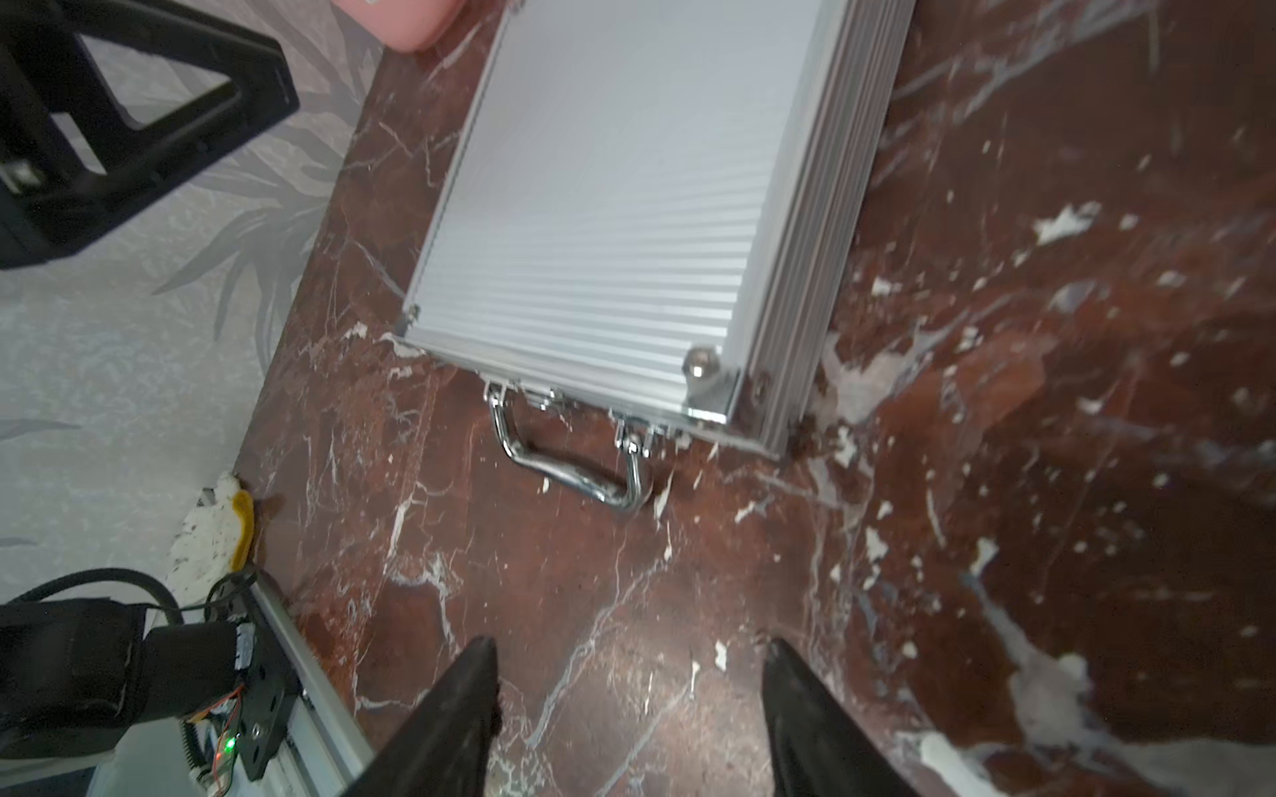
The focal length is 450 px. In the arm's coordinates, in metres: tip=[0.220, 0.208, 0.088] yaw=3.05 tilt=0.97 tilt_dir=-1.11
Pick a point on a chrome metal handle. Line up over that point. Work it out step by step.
Chrome metal handle: pixel (627, 496)
Where the gripper would land: (772, 617)
Gap right in the image: about -0.062 m
Gap up in the image: about 0.043 m
Image right, in the arm's axes = (cos(yaw), sin(yaw)) = (cos(3.05), sin(3.05)) = (-0.996, 0.091)
Image up, in the arm's axes = (-sin(yaw), cos(yaw)) = (-0.091, -0.996)
Move = gap right * image right + gap up * image up = -0.062 * (-0.996, 0.091) + 0.043 * (-0.091, -0.996) = (0.058, -0.048) m
New position = tip + move = (0.220, 0.208) + (0.058, -0.048) = (0.278, 0.160) m
Length of the move = sqrt(0.058^2 + (-0.048)^2) = 0.075 m
Lined up before moving (within 0.02 m)? 0.075 >= 0.02, so no
